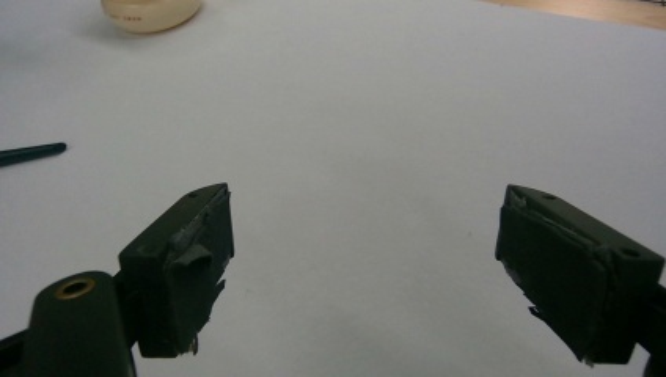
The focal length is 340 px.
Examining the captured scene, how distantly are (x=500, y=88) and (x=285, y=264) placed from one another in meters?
0.21

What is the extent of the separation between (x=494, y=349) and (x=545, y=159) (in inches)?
5.09

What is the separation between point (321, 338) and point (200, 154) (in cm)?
15.3

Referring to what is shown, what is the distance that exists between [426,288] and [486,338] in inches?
1.34

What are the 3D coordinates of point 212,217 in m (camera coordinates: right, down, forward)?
(-0.030, 0.007, 0.085)

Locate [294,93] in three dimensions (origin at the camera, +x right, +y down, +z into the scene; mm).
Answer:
(-31, -77, 277)

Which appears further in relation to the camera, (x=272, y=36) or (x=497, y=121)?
(x=272, y=36)

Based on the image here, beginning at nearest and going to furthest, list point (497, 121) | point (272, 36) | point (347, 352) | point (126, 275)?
point (126, 275)
point (347, 352)
point (497, 121)
point (272, 36)

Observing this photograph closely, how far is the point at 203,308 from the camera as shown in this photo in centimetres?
7.6

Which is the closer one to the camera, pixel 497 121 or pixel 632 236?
pixel 632 236

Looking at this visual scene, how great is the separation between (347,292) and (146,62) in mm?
293

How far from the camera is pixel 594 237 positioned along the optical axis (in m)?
0.07

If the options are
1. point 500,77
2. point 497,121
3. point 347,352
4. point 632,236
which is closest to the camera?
point 347,352

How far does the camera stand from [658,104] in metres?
0.24

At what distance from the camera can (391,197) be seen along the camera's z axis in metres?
0.21

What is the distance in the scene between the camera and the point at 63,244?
205mm

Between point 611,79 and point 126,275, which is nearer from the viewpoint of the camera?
point 126,275

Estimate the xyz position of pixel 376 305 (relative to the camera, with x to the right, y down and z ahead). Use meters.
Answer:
(0.022, 0.058, 0.170)

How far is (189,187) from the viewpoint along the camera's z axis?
22.5cm

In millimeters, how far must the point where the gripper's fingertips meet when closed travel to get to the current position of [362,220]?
89

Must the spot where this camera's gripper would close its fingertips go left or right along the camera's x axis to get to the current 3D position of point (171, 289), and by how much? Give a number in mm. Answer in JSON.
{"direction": "left", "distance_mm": 40}

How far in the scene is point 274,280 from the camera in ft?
0.59

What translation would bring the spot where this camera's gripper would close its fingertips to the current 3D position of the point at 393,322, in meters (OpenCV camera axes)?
(0.021, 0.058, 0.051)

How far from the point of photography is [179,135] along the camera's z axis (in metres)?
0.26

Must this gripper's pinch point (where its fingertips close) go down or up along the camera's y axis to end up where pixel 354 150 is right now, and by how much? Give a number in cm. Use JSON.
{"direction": "up", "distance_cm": 3.3}

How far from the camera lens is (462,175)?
0.21 meters

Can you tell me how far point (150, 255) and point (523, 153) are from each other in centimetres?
22.8
